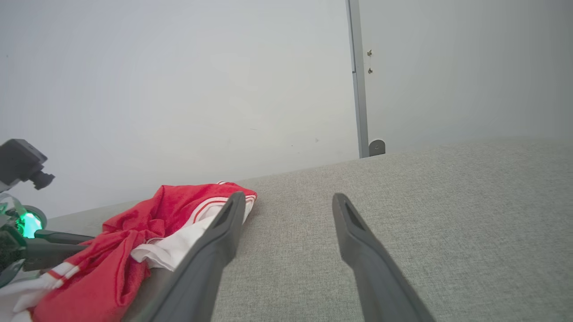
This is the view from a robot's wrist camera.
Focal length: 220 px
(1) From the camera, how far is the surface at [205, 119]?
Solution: 0.54 m.
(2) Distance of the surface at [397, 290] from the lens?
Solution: 0.06 m.
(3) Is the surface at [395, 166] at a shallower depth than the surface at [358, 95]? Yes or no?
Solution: Yes.
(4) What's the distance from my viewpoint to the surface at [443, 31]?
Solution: 0.51 m.
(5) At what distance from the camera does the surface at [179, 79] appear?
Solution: 0.50 m.
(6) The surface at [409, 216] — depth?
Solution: 0.22 m.
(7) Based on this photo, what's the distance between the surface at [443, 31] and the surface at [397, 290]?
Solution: 0.66 m.
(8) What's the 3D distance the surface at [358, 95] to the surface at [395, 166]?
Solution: 0.29 m.
